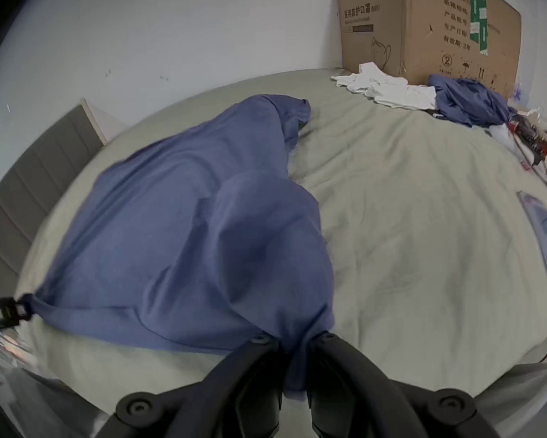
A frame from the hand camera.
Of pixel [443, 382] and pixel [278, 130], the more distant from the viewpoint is pixel [278, 130].
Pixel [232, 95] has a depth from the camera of 65.6 centimeters.
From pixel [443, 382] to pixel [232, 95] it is 85.5 centimeters.
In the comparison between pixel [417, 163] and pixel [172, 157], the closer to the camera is pixel [417, 163].
